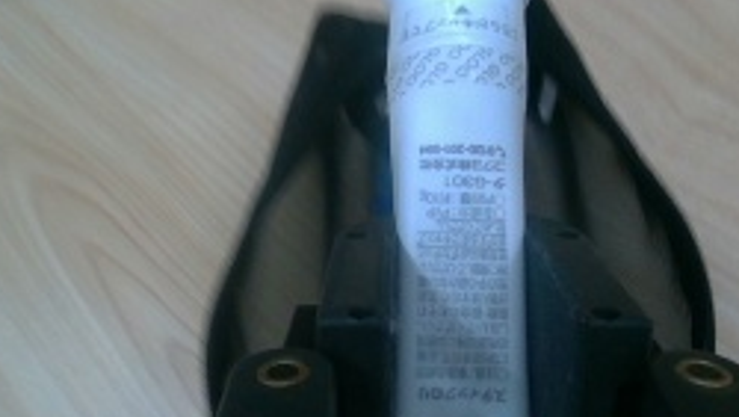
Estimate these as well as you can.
the depth at the point at (438, 81)? (in centimeters) Digits only.
10.6

Could you estimate how far the point at (474, 285) is from the camera? (in centimeters) Digits only.
9.1

is the point at (486, 223) more distant from the lens than the point at (175, 102)
No.

